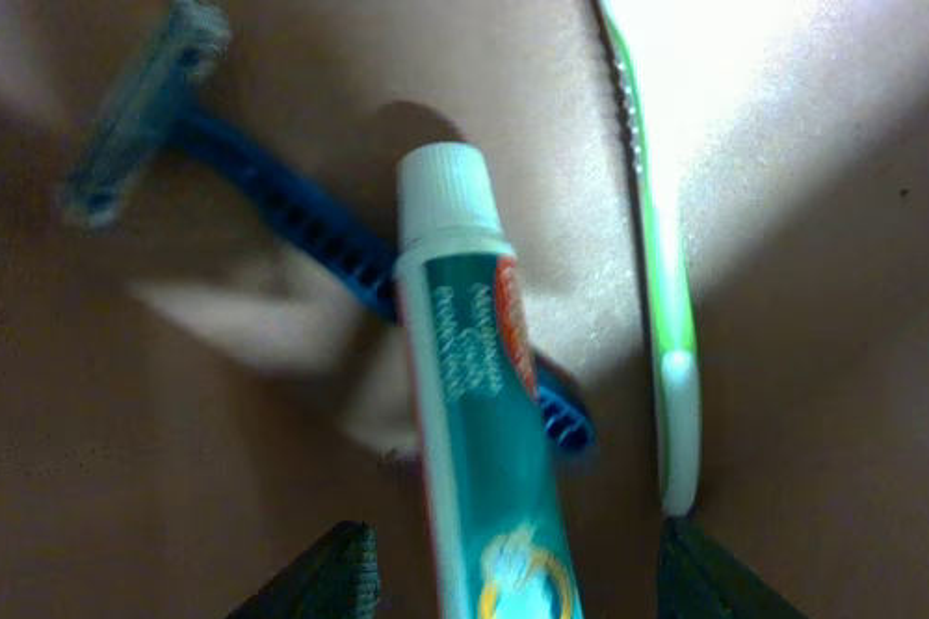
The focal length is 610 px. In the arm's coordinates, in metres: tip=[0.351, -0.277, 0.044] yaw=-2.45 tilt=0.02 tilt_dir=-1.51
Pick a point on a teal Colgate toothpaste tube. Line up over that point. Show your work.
Teal Colgate toothpaste tube: at (510, 612)
Where the gripper would land: (493, 549)
Offset right in the picture ≈ 0.003 m
Offset up in the picture ≈ -0.001 m
Picture right, in the arm's axes = (cos(yaw), sin(yaw)) = (cos(-2.45), sin(-2.45)) = (-0.770, -0.638)
Picture up, in the arm's axes = (-sin(yaw), cos(yaw)) = (0.638, -0.770)
Move = offset right * picture right + offset up * picture up = 0.003 * (-0.770, -0.638) + (-0.001) * (0.638, -0.770) = (-0.003, -0.001) m
Goal = tip + move = (0.351, -0.277) + (-0.003, -0.001) = (0.348, -0.278) m
Length of the move = sqrt((-0.003)^2 + (-0.001)^2) = 0.003 m
Lined up to begin with (within 0.02 m)? 0.003 < 0.02, so yes
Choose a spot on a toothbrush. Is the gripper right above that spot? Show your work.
Toothbrush: at (675, 372)
Where the gripper would land: (493, 549)
Offset right in the picture ≈ 0.039 m
Offset up in the picture ≈ 0.009 m
Picture right, in the arm's axes = (cos(yaw), sin(yaw)) = (cos(-2.45), sin(-2.45)) = (-0.770, -0.638)
Picture up, in the arm's axes = (-sin(yaw), cos(yaw)) = (0.638, -0.770)
Move = offset right * picture right + offset up * picture up = 0.039 * (-0.770, -0.638) + 0.009 * (0.638, -0.770) = (-0.024, -0.032) m
Goal = tip + move = (0.351, -0.277) + (-0.024, -0.032) = (0.327, -0.309) m
Length of the move = sqrt((-0.024)^2 + (-0.032)^2) = 0.040 m
Lined up (within 0.02 m)? 0.040 >= 0.02, so no
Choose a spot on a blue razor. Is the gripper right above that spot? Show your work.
Blue razor: at (151, 114)
Where the gripper would land: (493, 549)
Offset right in the picture ≈ -0.058 m
Offset up in the picture ≈ 0.061 m
Picture right, in the arm's axes = (cos(yaw), sin(yaw)) = (cos(-2.45), sin(-2.45)) = (-0.770, -0.638)
Picture up, in the arm's axes = (-sin(yaw), cos(yaw)) = (0.638, -0.770)
Move = offset right * picture right + offset up * picture up = -0.058 * (-0.770, -0.638) + 0.061 * (0.638, -0.770) = (0.084, -0.010) m
Goal = tip + move = (0.351, -0.277) + (0.084, -0.010) = (0.435, -0.287) m
Length of the move = sqrt(0.084^2 + (-0.010)^2) = 0.085 m
Lined up (within 0.02 m)? 0.085 >= 0.02, so no
